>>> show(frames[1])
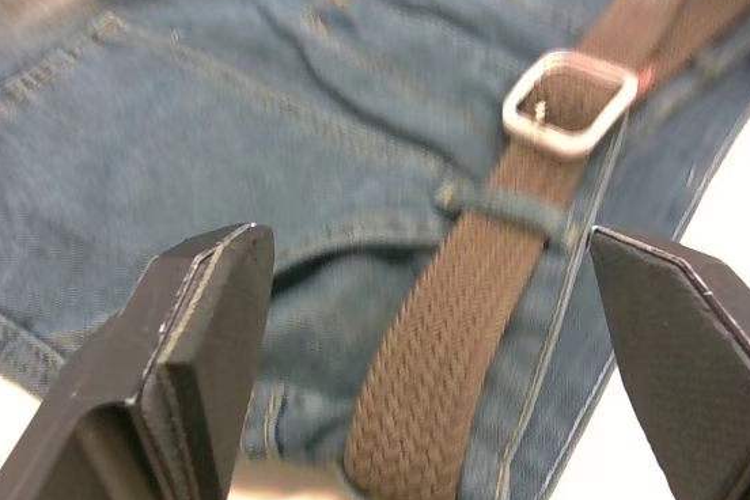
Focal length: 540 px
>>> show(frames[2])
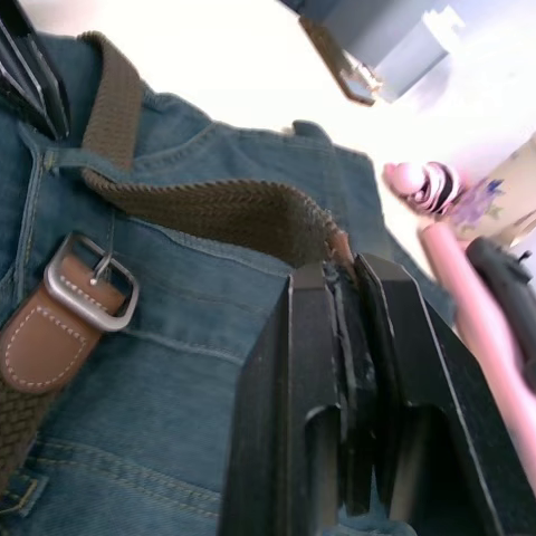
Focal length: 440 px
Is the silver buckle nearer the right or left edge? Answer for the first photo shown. right
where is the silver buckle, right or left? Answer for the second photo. left
